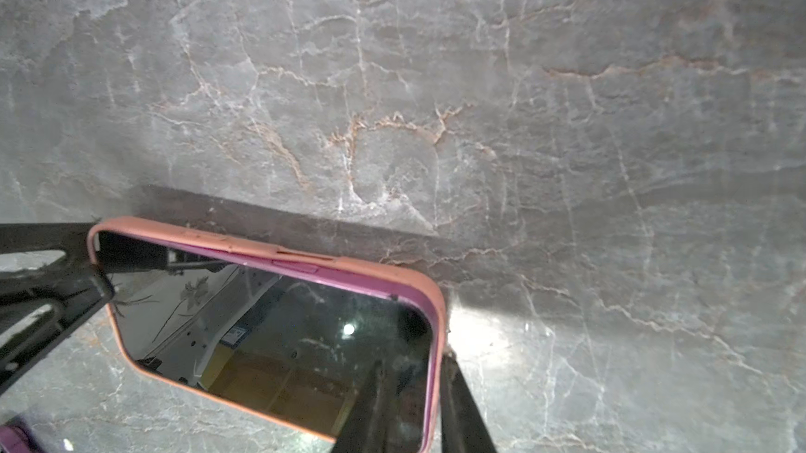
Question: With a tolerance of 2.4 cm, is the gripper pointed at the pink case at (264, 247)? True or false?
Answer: false

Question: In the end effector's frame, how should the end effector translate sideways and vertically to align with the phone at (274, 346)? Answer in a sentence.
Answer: It's 5.6 cm to the left and 2.1 cm down in the gripper's frame.

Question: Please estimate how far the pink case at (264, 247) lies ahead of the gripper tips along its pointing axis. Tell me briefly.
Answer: 3.6 cm more.

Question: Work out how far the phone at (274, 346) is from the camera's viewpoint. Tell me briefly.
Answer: Maybe 12.9 cm.

